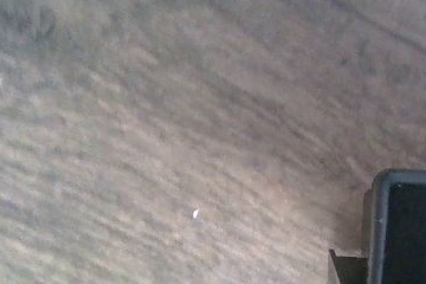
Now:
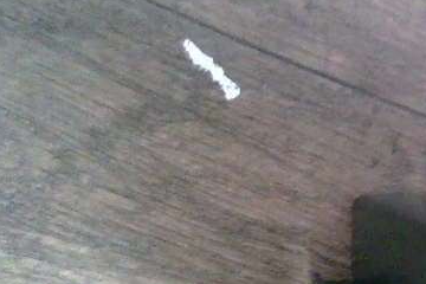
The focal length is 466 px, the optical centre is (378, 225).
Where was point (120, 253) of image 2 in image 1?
[141, 96]
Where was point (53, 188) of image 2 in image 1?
[104, 39]
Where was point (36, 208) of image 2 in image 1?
[91, 51]
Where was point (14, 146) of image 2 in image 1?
[85, 5]
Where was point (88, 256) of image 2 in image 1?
[119, 93]
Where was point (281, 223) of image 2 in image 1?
[263, 95]
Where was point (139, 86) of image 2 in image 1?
out of view
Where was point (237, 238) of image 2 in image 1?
[228, 101]
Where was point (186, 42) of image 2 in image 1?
out of view
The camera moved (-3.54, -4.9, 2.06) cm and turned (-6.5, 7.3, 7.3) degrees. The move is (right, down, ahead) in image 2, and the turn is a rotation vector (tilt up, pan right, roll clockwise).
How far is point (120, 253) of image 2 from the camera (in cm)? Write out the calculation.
Same point in image 1: (141, 96)
Lens distortion: small
Without the rotation = (141, 96) rotated by (6.5, -7.3, -7.3) degrees = (29, 63)
Disparity in y = 63 − 253 = -190 px
Pixels from centre = 63 − 225 = -162 px
Depth = (focal length × move down − pixels from centre × move ahead) / disparity = (466 × (-4.9) − (-162) × 2.06) / (-190) = (-2283.4 − (-333.72)) / (-190) = -1949.68 / (-190) = 10.3 cm
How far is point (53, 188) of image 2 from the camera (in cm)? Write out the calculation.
Same point in image 1: (104, 39)
Lens distortion: too large to triangulate
Depth ≈ 9.5 cm
